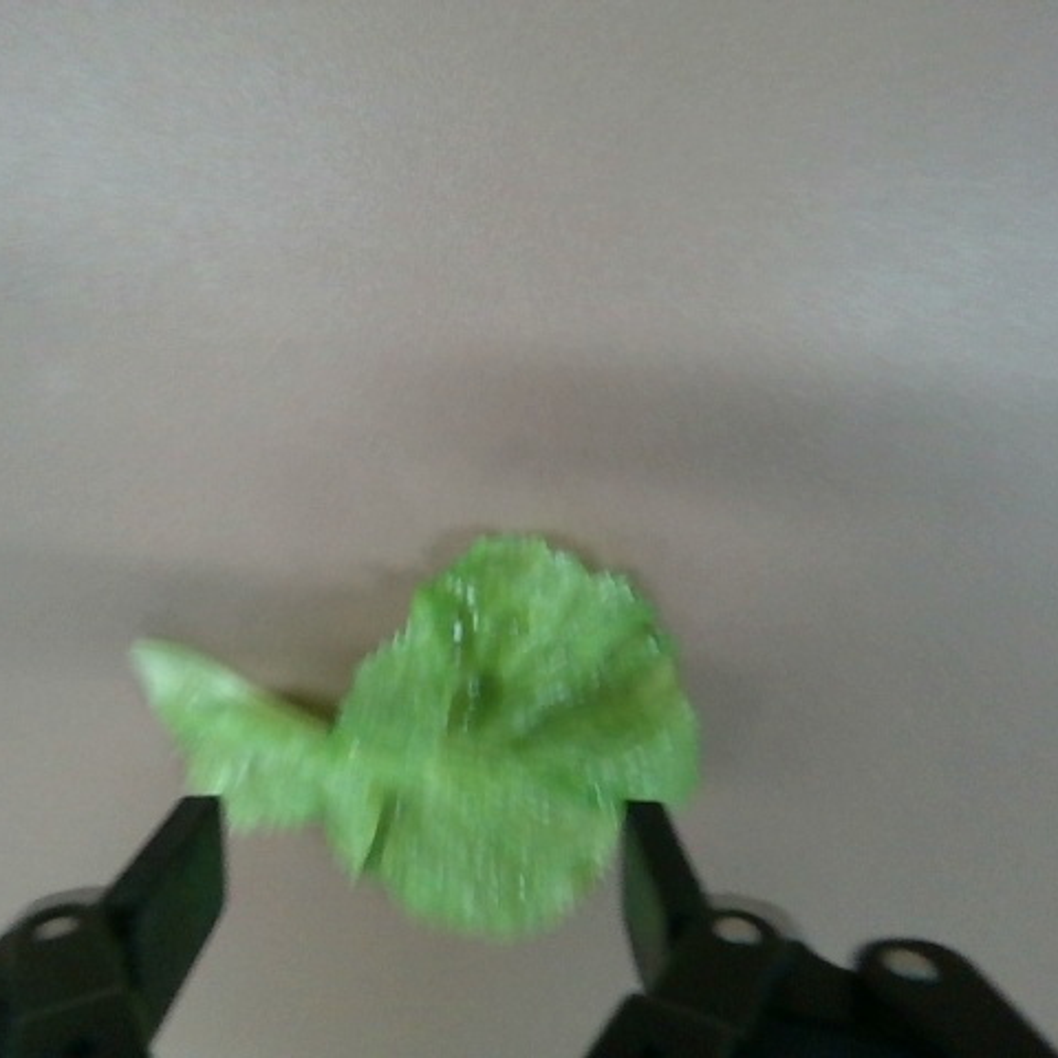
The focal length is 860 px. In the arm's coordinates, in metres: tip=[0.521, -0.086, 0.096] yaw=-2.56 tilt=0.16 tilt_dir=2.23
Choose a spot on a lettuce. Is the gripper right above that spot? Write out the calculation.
Lettuce: pixel (479, 739)
Spot straight below the gripper: (434, 681)
Error right in the image ≈ 0.013 m
Error up in the image ≈ -0.020 m
Image right, in the arm's axes = (cos(yaw), sin(yaw)) = (cos(-2.56), sin(-2.56)) = (-0.836, -0.549)
Image up, in the arm's axes = (-sin(yaw), cos(yaw)) = (0.549, -0.836)
Move = error right × image right + error up × image up = 0.013 × (-0.836, -0.549) + (-0.020) × (0.549, -0.836) = (-0.022, 0.010) m
New position = tip + move = (0.521, -0.086) + (-0.022, 0.010) = (0.499, -0.076) m
Length of the move = √((-0.022)² + 0.010²) = 0.024 m
Lined up (within 0.02 m)? 0.024 ≥ 0.02, so no
